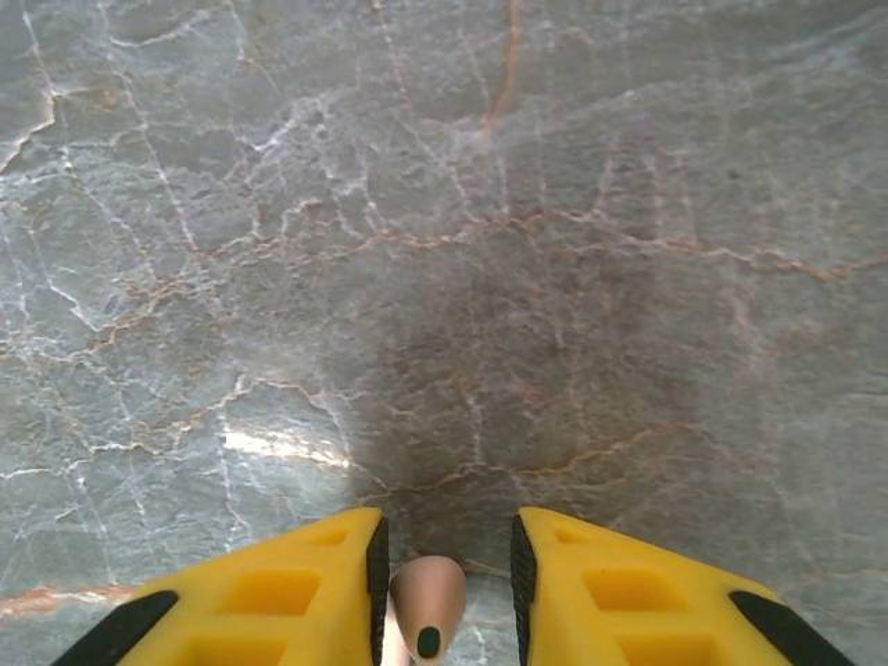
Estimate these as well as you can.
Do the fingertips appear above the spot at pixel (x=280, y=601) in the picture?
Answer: Yes
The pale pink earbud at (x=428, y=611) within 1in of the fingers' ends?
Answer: Yes
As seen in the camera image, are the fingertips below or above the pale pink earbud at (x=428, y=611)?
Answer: Above
